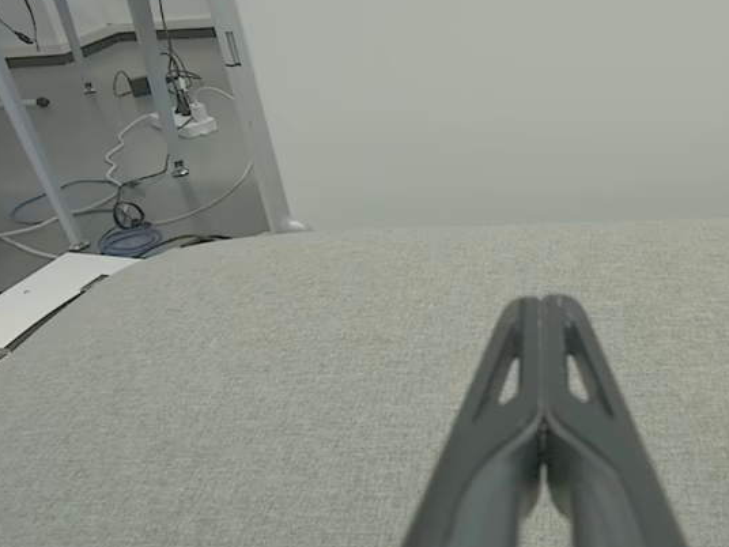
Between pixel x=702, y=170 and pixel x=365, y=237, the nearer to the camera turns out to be pixel x=365, y=237.
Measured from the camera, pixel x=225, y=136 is 1982 millimetres away.
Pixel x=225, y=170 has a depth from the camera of 1766 millimetres.
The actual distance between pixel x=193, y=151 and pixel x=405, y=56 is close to 1356 millimetres.
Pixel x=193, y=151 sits 1932 millimetres from the camera.
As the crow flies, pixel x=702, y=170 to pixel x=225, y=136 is 1549 millimetres.
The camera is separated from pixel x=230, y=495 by 301 millimetres.
